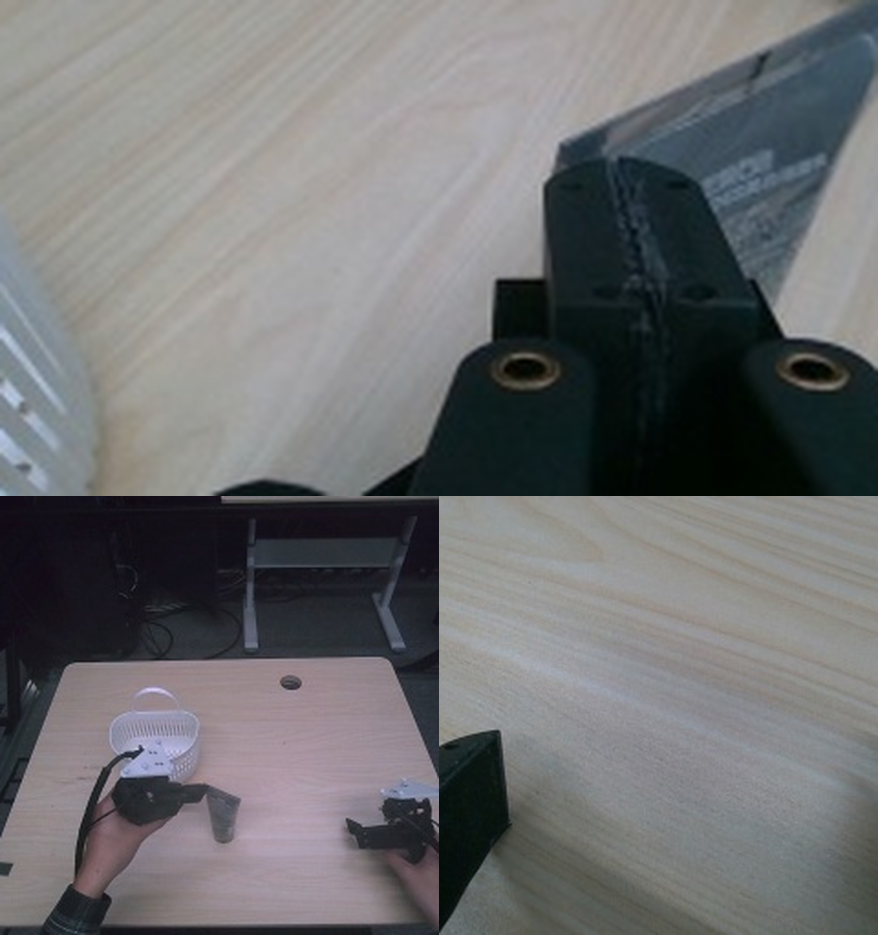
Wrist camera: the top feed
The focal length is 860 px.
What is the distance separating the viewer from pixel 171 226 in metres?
0.268

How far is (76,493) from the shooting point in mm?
209

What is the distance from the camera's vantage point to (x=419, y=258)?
26.0cm

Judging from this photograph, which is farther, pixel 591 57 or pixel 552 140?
pixel 591 57

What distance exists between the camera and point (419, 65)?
0.303 meters

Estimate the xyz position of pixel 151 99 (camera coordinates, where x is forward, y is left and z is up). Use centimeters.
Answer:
(29.5, 9.5, 5.0)

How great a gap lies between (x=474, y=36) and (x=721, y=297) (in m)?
0.246

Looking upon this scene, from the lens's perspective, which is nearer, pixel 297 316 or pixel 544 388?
pixel 544 388

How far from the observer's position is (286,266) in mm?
259

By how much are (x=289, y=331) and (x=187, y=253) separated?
4.2 cm

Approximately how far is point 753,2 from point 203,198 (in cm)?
21.8

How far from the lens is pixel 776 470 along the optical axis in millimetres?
64

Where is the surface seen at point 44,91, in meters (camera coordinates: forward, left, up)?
(0.298, 0.130, 0.053)

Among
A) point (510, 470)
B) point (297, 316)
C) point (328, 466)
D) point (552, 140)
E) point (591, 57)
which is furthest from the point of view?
point (591, 57)

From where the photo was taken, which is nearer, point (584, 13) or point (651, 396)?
point (651, 396)

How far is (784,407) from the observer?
0.066 m

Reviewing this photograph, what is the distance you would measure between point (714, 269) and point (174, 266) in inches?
8.04

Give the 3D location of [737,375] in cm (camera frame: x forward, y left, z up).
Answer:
(7.3, -2.6, -1.1)

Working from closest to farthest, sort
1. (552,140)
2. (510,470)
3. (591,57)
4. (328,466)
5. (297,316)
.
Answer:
(510,470) → (328,466) → (297,316) → (552,140) → (591,57)

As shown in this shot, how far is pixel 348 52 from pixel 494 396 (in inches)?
9.93

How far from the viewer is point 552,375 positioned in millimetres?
73

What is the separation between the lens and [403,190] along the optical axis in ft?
0.896

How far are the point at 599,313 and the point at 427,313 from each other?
171 millimetres
